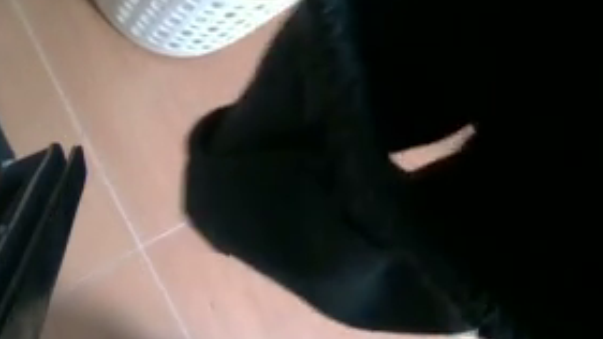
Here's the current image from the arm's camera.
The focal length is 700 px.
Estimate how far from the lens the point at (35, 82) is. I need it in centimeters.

115.6 centimeters

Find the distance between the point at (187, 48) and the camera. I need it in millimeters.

1189 millimeters

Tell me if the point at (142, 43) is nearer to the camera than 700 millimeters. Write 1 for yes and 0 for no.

0

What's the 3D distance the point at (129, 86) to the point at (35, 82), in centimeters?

16.0 centimeters

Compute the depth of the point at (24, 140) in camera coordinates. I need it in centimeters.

112.2 centimeters

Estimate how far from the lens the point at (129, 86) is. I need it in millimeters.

1233 millimeters

